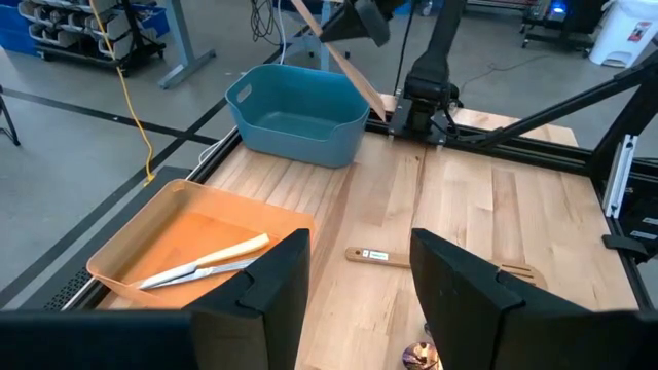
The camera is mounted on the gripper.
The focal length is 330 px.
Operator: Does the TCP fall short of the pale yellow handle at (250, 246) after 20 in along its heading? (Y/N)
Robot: N
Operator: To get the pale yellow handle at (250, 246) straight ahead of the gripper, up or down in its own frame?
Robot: down
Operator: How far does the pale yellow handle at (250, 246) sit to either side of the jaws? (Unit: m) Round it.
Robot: 0.14 m left
